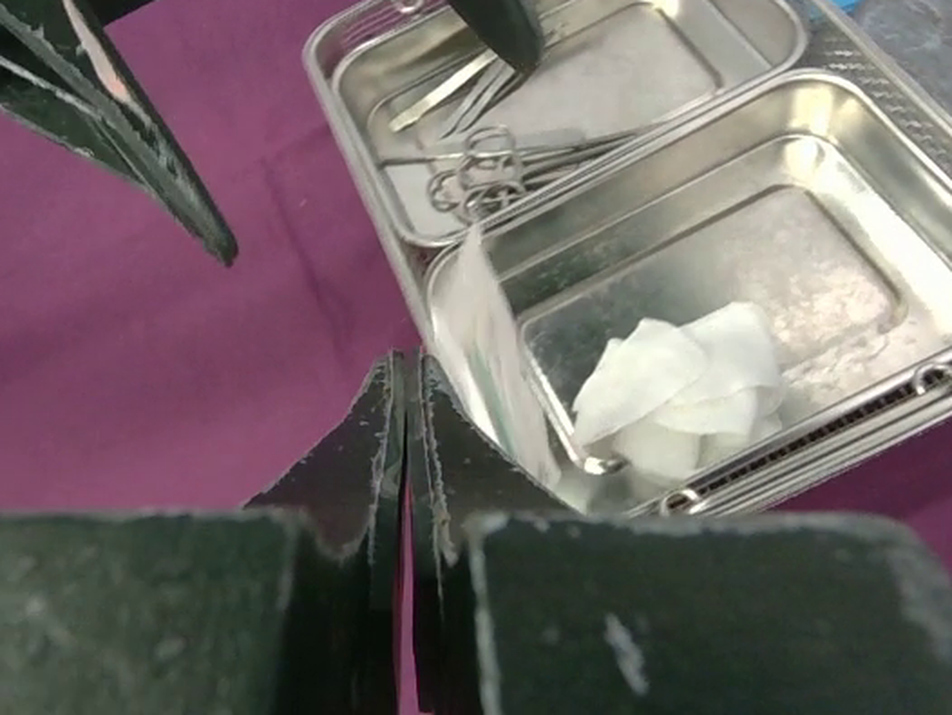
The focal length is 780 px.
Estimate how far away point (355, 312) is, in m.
0.46
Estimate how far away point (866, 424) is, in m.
0.29
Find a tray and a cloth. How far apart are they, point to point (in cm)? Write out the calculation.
Tray: pixel (779, 207), depth ≈ 40.4 cm
Cloth: pixel (118, 375), depth ≈ 48.7 cm
Gap in the image plane ≈ 38.6 cm
Depth gap = 48.7 − 40.4 = 8.3 cm
Distance = √(gap in the image plane² + depth gap²) = √(38.6² + 8.3²) = 39.5 cm
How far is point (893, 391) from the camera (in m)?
0.31
